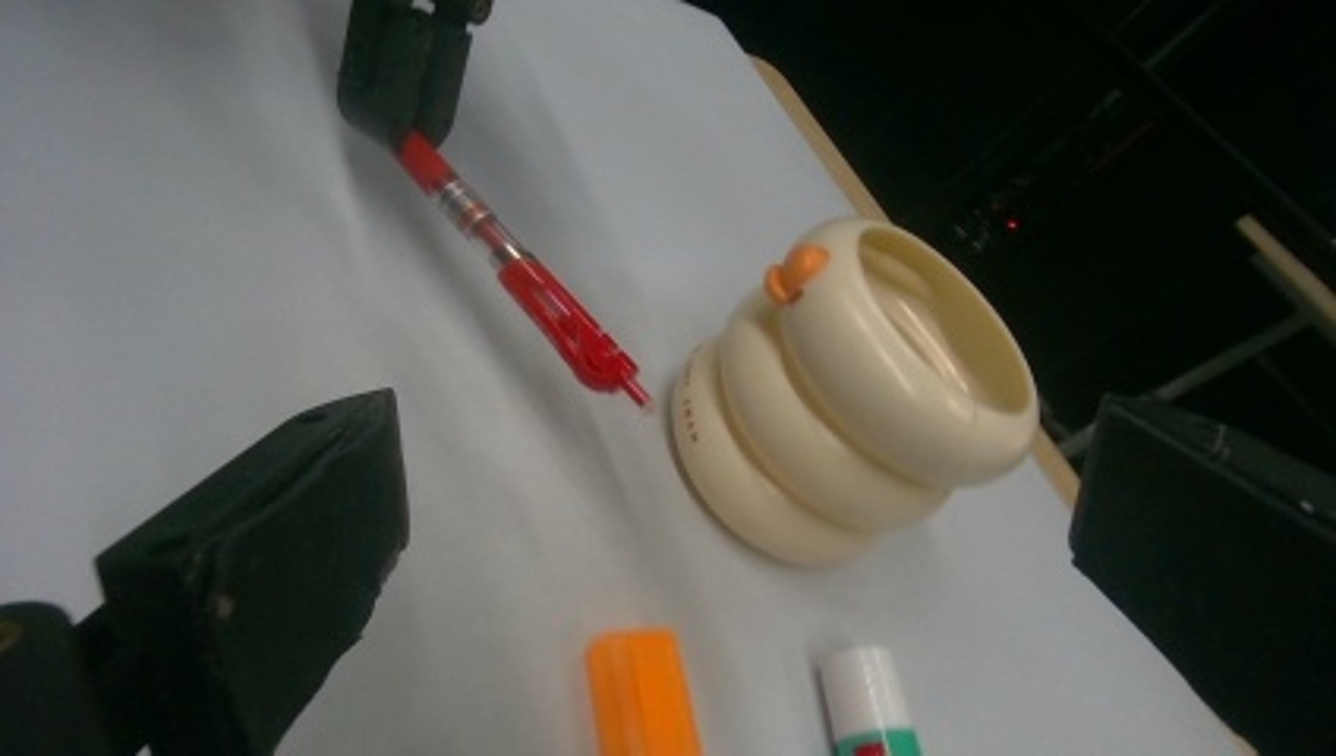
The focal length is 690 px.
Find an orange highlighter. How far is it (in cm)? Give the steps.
Pixel: (631, 659)
Edges: (592, 704), (688, 687)
Apparent size = sqrt((688 - 592)^2 + (704 - 687)^2) = 97 px
Physical size: about 2.7 cm
Depth = focal length * physical size / apparent size = 690 * 2.7 / 97 = 19.2 cm
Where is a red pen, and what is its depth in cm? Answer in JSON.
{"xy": [606, 370], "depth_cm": 19.5}
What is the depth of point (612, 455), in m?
0.246
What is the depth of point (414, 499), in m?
0.197
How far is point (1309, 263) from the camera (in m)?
0.863
